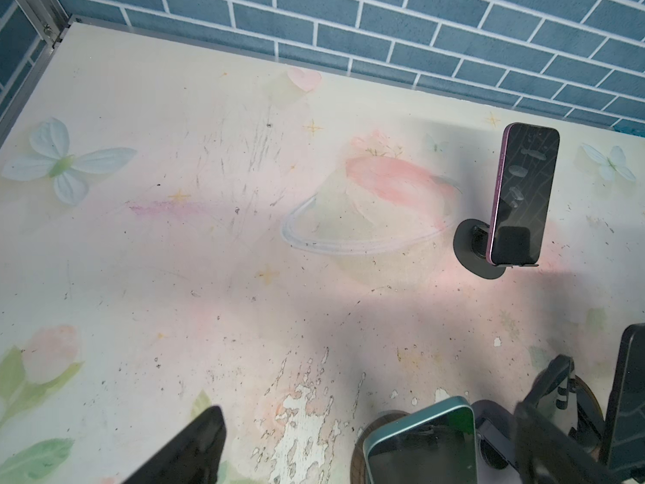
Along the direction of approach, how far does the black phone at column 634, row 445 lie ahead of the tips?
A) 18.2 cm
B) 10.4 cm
B

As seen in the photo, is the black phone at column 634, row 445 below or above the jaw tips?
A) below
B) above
A

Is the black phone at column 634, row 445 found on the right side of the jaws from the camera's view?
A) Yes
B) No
A

